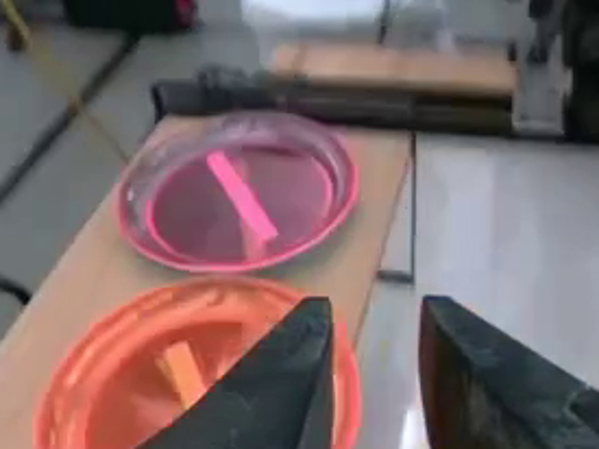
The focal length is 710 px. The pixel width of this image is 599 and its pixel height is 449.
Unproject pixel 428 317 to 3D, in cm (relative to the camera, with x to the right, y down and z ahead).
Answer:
(1.8, 1.3, 9.9)

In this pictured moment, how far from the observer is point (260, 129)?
0.493 meters

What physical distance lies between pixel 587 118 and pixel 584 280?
0.197 metres

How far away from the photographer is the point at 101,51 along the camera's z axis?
2585 mm

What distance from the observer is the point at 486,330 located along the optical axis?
0.090 meters

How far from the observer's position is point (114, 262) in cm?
43.9

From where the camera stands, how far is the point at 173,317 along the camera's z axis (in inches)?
15.75

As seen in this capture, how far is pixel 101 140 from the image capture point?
2171 millimetres

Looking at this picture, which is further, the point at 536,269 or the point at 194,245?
the point at 536,269

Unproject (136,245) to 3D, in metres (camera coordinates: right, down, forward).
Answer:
(-0.097, 0.012, 0.423)

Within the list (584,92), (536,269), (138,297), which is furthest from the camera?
(584,92)

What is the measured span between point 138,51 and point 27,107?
43.9cm

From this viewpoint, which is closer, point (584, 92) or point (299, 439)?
point (299, 439)

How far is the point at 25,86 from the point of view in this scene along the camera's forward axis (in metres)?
2.470

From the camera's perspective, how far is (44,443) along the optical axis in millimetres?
351

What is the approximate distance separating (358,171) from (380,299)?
0.148 metres

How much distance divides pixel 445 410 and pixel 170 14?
2.640 metres

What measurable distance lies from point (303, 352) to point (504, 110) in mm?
705

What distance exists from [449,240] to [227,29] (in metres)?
2.121

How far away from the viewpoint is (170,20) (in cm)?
257.9

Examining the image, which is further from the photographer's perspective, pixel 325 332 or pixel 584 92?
pixel 584 92

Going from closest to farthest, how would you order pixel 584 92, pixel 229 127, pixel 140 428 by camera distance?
pixel 140 428 → pixel 229 127 → pixel 584 92

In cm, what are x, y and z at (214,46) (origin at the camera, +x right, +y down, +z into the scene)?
(-29.8, -62.7, 248.9)
